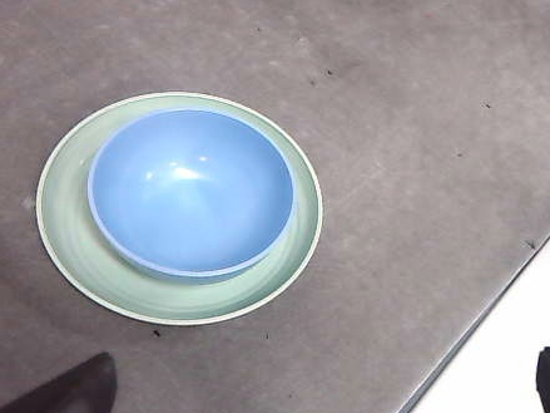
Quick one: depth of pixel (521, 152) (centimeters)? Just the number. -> 53.4
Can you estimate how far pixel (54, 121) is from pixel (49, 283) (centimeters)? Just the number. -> 14.1
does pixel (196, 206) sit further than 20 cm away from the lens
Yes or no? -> Yes
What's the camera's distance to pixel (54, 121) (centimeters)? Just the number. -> 47.3
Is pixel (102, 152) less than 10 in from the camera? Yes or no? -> No
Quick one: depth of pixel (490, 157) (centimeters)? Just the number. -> 52.4
